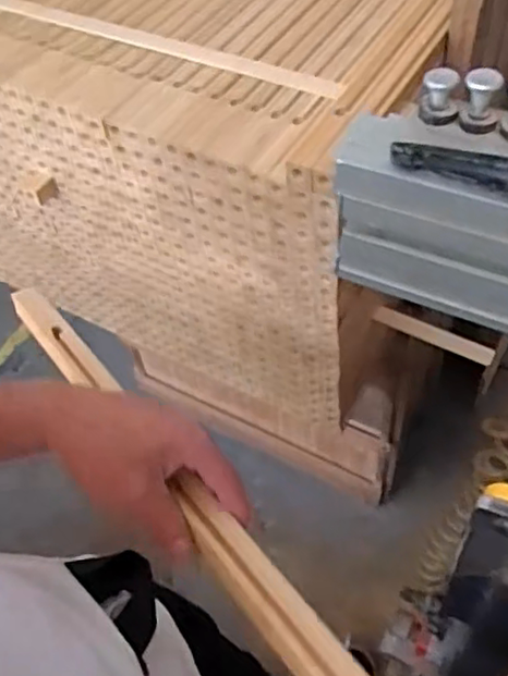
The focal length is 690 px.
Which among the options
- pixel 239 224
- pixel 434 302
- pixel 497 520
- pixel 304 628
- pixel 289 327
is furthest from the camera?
pixel 289 327

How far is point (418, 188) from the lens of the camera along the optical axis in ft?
1.286

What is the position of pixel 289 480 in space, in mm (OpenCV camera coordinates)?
(89, 347, 1705)

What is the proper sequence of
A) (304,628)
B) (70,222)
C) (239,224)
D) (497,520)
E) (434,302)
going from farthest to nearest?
1. (70,222)
2. (239,224)
3. (497,520)
4. (434,302)
5. (304,628)

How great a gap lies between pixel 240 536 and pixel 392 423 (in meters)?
0.901

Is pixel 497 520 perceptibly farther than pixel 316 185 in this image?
No

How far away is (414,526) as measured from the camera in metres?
1.558

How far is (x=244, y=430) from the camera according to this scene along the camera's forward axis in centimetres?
166.4

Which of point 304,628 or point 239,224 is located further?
point 239,224

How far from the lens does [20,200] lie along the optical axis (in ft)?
3.318

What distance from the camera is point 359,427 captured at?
1.328 meters

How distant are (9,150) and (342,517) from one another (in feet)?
3.738

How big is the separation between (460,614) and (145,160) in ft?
1.946

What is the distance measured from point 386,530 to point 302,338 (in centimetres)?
92.7

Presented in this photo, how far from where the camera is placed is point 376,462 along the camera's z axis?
4.821ft

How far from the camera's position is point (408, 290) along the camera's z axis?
0.452 meters

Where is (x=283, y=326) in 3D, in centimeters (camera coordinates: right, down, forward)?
(3.7, -1.6, 83.5)

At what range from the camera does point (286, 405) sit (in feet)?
3.301

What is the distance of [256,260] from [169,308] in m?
0.268

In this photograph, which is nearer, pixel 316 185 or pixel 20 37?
pixel 316 185

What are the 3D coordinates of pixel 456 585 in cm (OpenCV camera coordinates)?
(21.2, 25.8, 72.6)

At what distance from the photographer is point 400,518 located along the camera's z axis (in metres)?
1.582

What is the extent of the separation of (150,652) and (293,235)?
0.388 m
